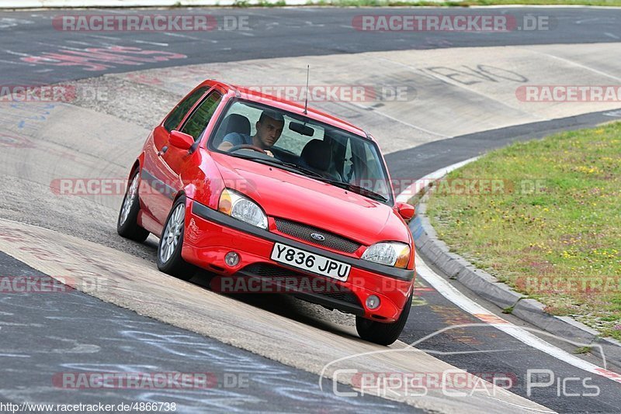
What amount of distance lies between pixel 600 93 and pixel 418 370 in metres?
40.6

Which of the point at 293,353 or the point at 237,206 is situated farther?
the point at 237,206

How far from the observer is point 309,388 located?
1050 cm

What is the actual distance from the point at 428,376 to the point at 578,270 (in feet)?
28.2

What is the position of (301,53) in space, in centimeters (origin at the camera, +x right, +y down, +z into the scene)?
(-23, -390, 5262)

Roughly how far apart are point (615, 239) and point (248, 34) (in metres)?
33.9

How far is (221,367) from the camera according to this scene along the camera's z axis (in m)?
10.7

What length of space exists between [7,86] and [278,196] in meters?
22.0

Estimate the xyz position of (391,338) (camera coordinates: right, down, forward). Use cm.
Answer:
(62, 101, 1592)

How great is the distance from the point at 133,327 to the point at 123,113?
24518 mm

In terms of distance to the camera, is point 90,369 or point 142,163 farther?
point 142,163

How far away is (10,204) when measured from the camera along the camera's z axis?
19906mm

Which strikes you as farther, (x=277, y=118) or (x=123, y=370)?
(x=277, y=118)

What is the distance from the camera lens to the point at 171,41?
52156mm

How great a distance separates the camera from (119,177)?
28.4 metres

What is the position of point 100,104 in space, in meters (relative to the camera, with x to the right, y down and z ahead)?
(-3.70, -1.81, 36.47)

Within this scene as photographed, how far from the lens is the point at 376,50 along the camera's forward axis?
183 ft

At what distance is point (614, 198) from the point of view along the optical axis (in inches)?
1118

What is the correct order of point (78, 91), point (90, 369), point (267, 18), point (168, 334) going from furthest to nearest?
point (267, 18) > point (78, 91) > point (168, 334) > point (90, 369)

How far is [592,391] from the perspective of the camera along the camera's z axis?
563 inches

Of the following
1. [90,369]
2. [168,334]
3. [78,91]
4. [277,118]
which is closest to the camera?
[90,369]

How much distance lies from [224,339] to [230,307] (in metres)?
2.45

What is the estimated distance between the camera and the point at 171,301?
13.4 meters
